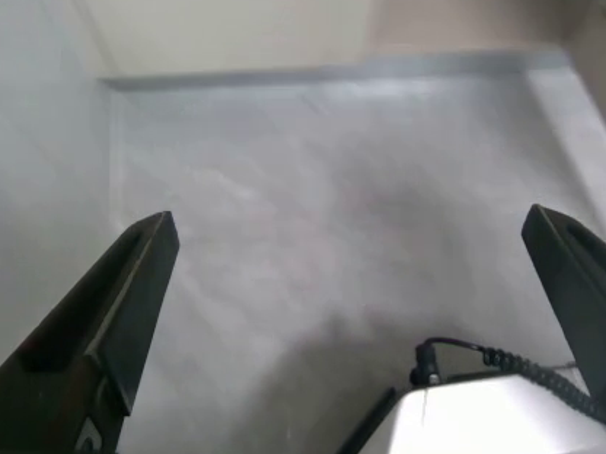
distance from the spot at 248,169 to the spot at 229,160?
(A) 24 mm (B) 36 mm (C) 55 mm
(B) 36 mm
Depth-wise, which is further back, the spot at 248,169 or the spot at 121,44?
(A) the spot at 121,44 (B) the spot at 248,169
(B) the spot at 248,169
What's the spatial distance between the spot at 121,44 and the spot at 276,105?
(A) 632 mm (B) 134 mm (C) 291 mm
(C) 291 mm
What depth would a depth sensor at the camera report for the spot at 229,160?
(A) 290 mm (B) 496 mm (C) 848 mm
(C) 848 mm
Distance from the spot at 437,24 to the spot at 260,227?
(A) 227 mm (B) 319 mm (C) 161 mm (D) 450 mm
(D) 450 mm
